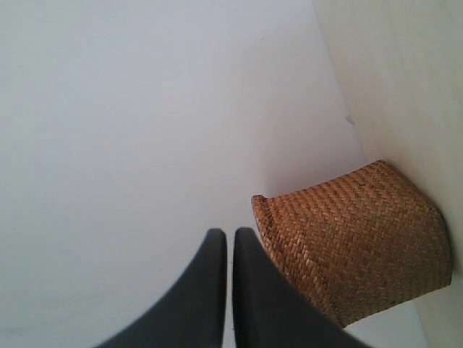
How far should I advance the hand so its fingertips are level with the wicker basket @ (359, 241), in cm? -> 32.0
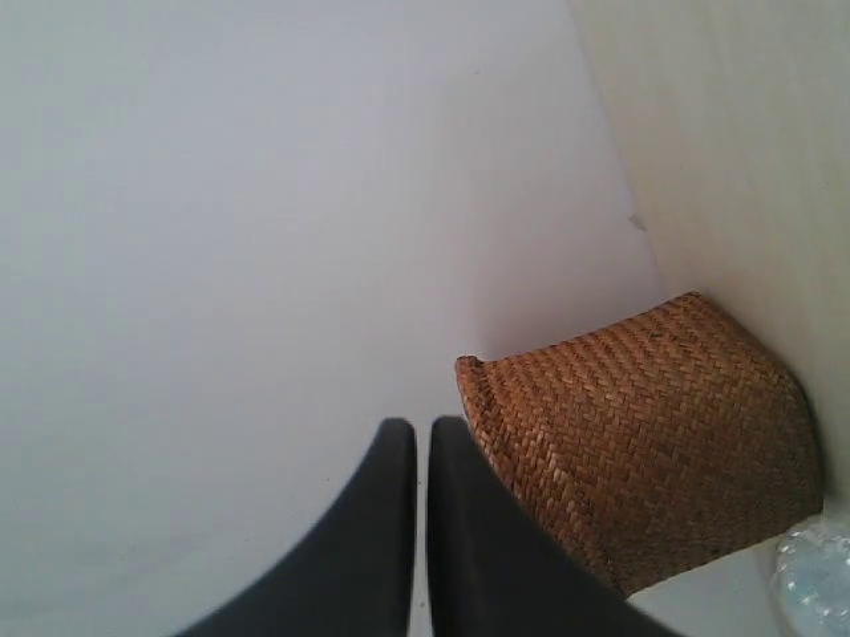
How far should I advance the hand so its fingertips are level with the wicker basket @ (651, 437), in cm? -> 32.3
